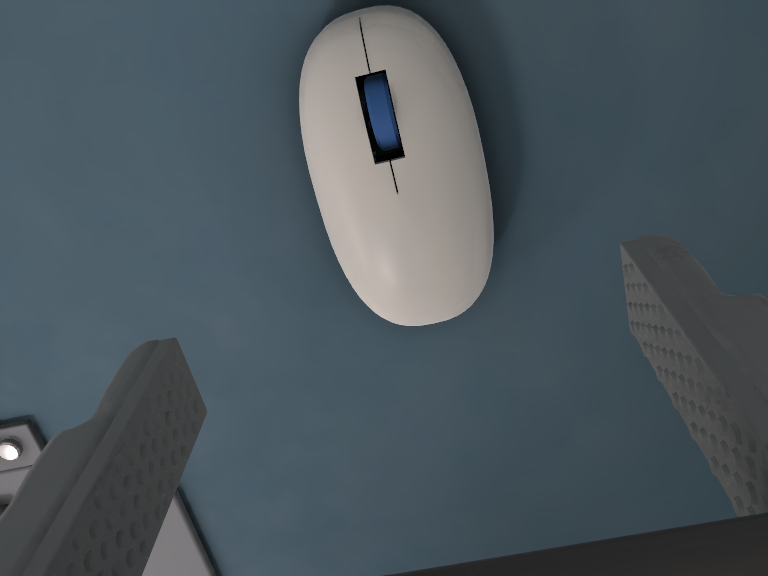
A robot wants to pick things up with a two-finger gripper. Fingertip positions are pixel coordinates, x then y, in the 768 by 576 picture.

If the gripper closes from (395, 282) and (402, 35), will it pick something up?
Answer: No

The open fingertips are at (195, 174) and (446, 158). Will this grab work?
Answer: No

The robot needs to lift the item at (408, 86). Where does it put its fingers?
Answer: [[289, 192], [513, 139]]

